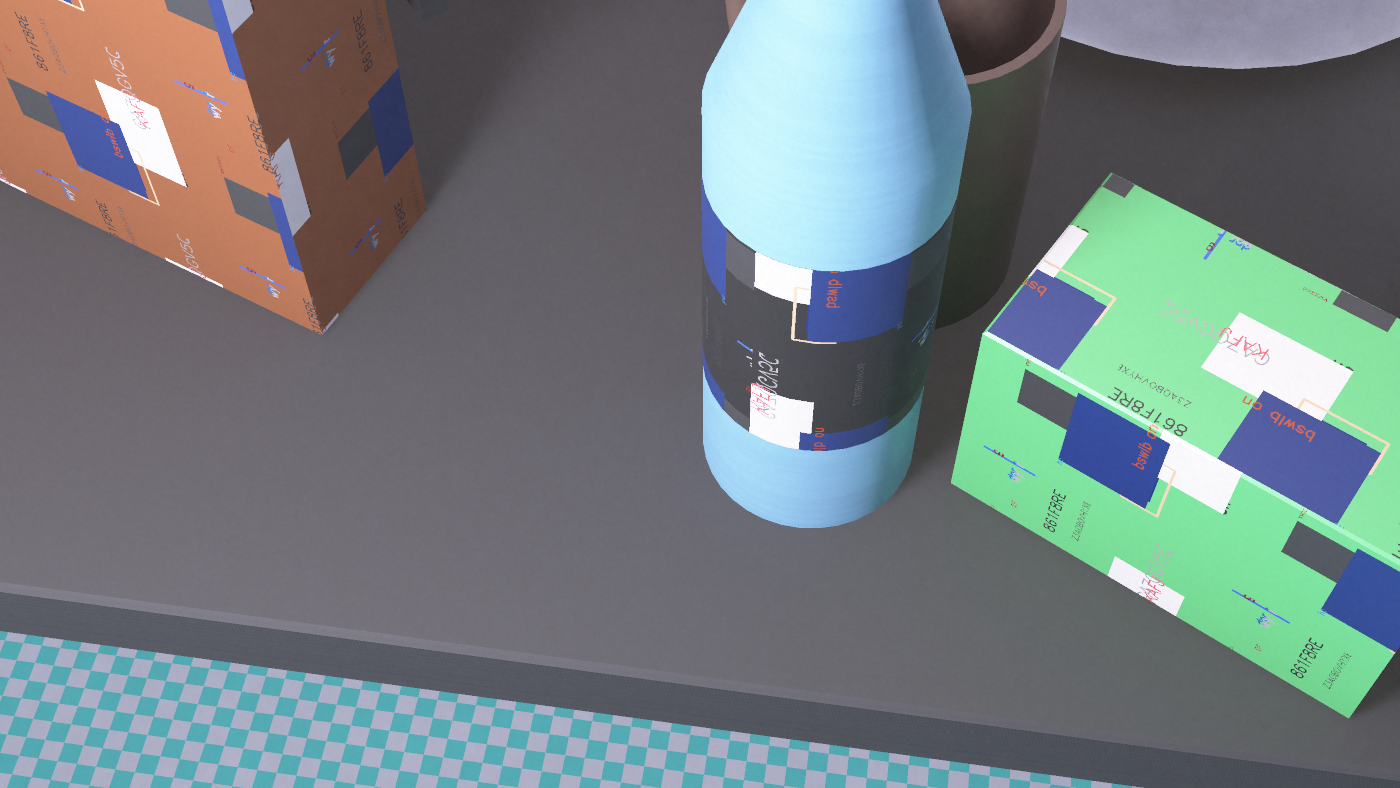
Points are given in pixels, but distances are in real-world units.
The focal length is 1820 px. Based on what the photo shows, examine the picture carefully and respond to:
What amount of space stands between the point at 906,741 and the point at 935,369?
0.111 m

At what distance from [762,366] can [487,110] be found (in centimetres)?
18.8

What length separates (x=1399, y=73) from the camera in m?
0.597

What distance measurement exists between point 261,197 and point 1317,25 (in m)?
0.342

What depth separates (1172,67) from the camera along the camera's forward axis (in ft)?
1.966

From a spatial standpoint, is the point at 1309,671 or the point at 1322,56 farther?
the point at 1322,56

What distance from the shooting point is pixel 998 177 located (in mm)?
491

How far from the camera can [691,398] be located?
0.526 m

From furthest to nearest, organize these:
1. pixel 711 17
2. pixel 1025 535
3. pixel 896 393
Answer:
pixel 711 17 → pixel 1025 535 → pixel 896 393

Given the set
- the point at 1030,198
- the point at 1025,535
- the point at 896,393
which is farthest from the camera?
the point at 1030,198

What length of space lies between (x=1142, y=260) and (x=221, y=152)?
0.243 m

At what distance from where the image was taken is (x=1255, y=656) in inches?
18.71

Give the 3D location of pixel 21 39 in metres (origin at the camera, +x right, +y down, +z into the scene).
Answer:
(-0.184, -0.096, 0.494)

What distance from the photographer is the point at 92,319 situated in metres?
0.543

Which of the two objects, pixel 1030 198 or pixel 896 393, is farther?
pixel 1030 198

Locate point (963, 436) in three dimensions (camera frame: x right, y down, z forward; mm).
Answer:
(71, 11, 488)

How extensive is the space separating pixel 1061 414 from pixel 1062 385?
0.45 inches

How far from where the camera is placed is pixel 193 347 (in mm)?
537

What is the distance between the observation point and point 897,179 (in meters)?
0.387

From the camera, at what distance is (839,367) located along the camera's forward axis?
0.438m

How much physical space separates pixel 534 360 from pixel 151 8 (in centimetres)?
14.9

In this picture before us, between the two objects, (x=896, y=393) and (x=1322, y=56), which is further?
(x=1322, y=56)

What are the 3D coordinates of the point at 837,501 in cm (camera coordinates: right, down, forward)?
(3.7, 2.9, 49.1)
